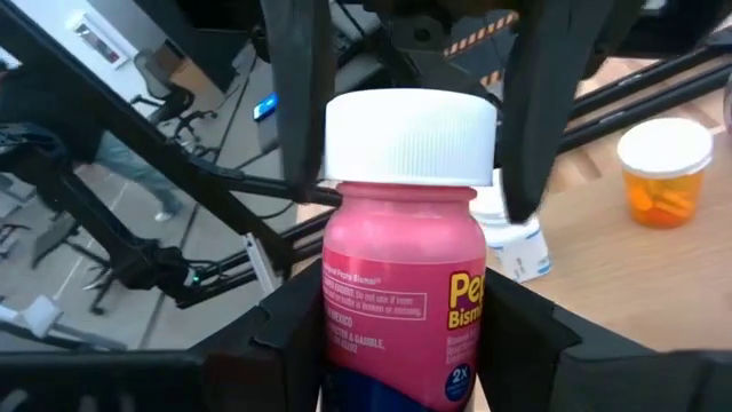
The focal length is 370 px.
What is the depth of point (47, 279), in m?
2.81
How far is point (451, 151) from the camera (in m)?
0.07
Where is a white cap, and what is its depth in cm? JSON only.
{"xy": [413, 136], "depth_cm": 7.2}
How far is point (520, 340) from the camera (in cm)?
7.0
